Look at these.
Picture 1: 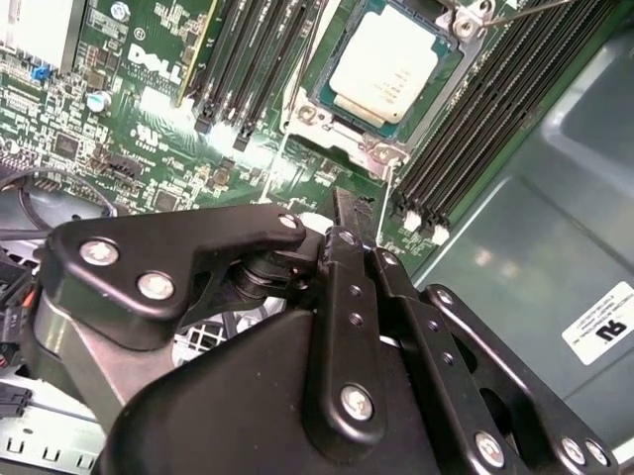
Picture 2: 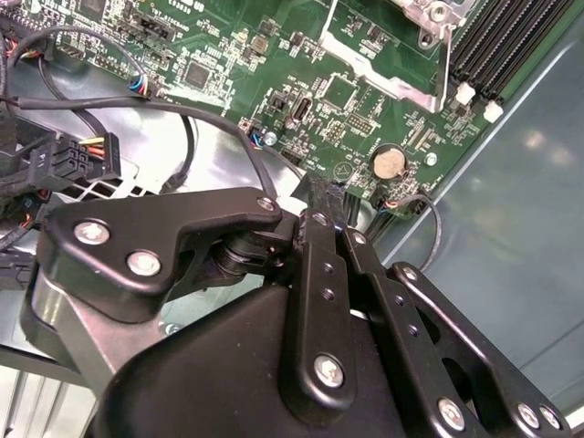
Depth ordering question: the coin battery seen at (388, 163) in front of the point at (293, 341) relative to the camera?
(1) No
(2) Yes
1
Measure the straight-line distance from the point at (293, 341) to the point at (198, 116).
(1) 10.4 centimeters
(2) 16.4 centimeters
2
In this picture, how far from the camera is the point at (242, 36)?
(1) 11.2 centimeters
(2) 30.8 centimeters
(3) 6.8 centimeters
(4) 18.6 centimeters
4
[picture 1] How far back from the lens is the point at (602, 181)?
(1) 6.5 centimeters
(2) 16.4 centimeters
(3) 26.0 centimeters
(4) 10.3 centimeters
2
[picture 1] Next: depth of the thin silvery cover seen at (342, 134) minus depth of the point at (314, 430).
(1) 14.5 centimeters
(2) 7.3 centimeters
1
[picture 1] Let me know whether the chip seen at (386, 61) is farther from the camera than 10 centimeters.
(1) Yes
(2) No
1
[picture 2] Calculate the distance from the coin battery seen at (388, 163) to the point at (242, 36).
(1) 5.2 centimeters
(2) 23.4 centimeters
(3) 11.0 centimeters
3
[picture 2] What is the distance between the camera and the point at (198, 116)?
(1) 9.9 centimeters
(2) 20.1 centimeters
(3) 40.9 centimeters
2
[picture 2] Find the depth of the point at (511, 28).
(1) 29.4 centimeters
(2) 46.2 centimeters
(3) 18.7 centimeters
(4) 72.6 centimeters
3
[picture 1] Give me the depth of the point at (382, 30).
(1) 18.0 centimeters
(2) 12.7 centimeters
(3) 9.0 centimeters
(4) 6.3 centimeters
1
